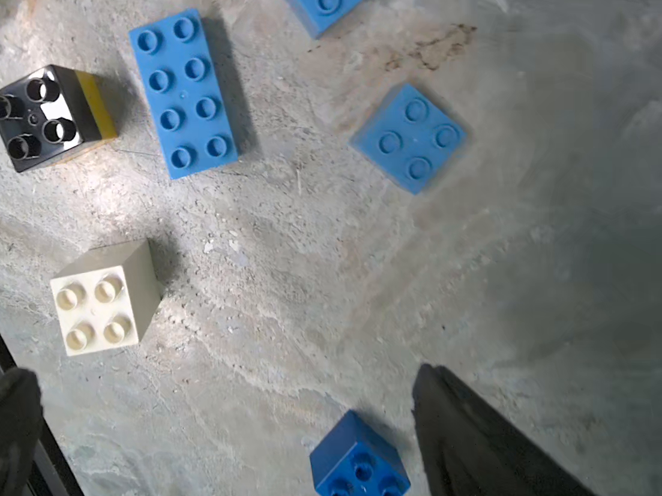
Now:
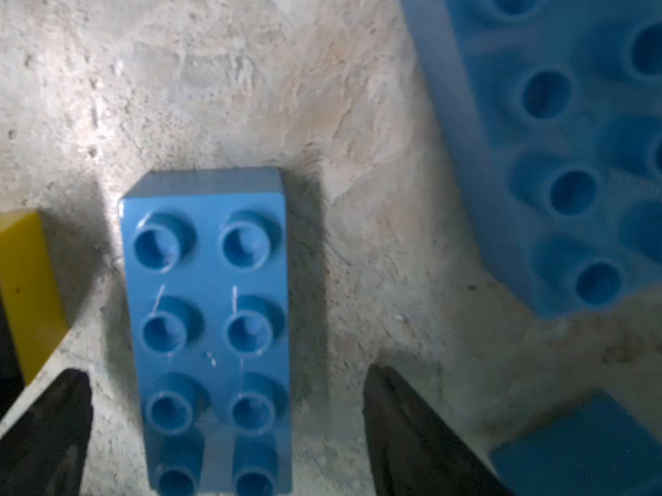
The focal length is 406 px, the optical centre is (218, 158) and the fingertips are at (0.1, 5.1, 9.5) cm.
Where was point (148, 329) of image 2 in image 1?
[151, 80]
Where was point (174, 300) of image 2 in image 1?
[159, 68]
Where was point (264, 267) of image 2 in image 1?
[195, 41]
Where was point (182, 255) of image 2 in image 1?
[158, 44]
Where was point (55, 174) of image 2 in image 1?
[97, 53]
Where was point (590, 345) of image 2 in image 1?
[377, 64]
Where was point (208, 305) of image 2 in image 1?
[174, 65]
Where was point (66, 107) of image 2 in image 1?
[97, 17]
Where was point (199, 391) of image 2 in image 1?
[180, 111]
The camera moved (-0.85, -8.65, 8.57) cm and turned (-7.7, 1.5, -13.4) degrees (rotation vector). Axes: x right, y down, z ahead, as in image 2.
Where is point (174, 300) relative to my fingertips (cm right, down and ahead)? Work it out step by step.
Match in image 1: (159, 68)
Lens distortion: small
Corrected for the turn = (159, 68) rotated by (7.7, -1.5, 13.4) degrees = (176, -5)
Shift in y = -5 - 300 = -305 px
Pixels from centre = -5 - 158 = -163 px
Depth = (focal length * move down - pixels from centre * move ahead) / shift = (406 * (-8.65) - (-163) * 8.57) / (-305) = (-3511.9 - (-1396.91)) / (-305) = -2114.99 / (-305) = 6.9 cm
Right of the camera = (x - centre x) * depth / focal length = (174 - 218) * 6.9 / 406 = -0.7 cm
Down from the camera = (y - centre y) * depth / focal length = (300 - 158) * 6.9 / 406 = 2.4 cm
Offset = (right, down, depth) - fingertips = (-0.7, 2.4, 6.9) - (0.1, 5.1, 9.5) = (-0.8, -2.7, -2.6) cm
Would the fingertips close on that exact spot? no
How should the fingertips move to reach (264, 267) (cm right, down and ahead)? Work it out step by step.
Match in image 1: (195, 41)
Lens distortion: small, but non-square pixels can throw off triangulation
Depth by eye: about 7.5 cm
Right of the camera = (x - centre x) * depth / focal length = (264 - 218) * 7.5 / 406 = 0.8 cm
Down from the camera = (y - centre y) * depth / focal length = (267 - 158) * 7.5 / 406 = 2.0 cm
Offset = (right, down, depth) - fingertips = (0.8, 2.0, 7.5) - (0.1, 5.1, 9.5) = (0.7, -3.1, -2.0) cm
Would the fingertips close on that exact spot? no
